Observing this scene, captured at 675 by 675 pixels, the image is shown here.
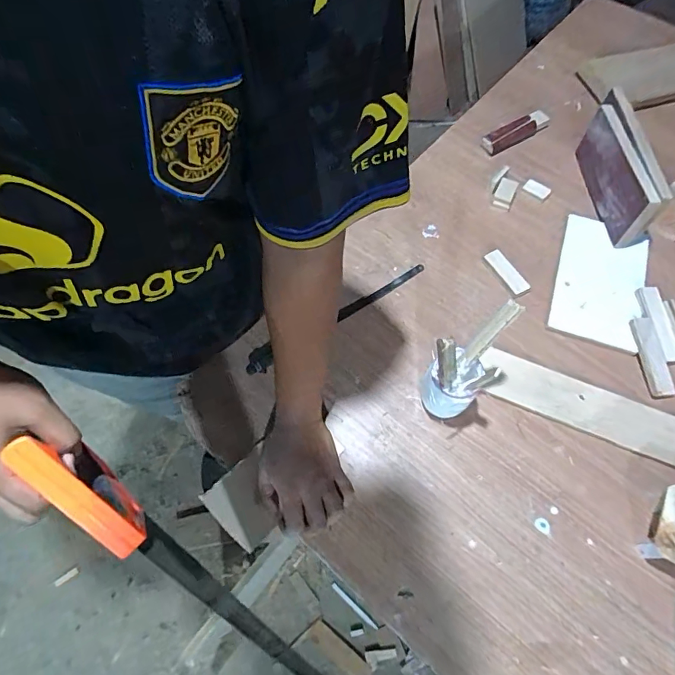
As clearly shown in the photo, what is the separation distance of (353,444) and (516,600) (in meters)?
0.25

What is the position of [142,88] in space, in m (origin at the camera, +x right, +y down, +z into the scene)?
(-0.087, -0.111, 0.204)

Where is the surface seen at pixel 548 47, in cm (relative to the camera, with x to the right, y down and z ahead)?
(40.7, -56.1, 88.1)

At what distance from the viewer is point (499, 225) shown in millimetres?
724

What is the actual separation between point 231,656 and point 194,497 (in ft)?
1.29

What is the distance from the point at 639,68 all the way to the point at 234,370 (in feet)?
2.90

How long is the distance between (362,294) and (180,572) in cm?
94.4

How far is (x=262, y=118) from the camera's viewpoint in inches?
10.22

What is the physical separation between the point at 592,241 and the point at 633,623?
1.659ft

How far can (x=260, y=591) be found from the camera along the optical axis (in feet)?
3.80

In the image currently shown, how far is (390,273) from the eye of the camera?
69.2 centimetres

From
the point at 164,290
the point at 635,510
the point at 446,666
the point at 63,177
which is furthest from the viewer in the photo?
the point at 635,510

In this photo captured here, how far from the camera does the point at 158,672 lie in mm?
1098

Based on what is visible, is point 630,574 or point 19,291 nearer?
point 19,291

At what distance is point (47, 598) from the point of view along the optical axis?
116.6 cm

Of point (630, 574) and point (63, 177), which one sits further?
point (630, 574)

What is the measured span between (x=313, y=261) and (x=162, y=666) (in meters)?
1.17

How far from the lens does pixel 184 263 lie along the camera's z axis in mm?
355

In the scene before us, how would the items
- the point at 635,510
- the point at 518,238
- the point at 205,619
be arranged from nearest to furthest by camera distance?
the point at 635,510, the point at 518,238, the point at 205,619

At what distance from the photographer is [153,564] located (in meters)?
1.19

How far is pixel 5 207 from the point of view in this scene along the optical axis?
9.74 inches

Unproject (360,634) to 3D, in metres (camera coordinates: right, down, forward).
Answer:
(0.057, 0.730, 1.119)

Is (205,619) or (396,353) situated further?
(205,619)
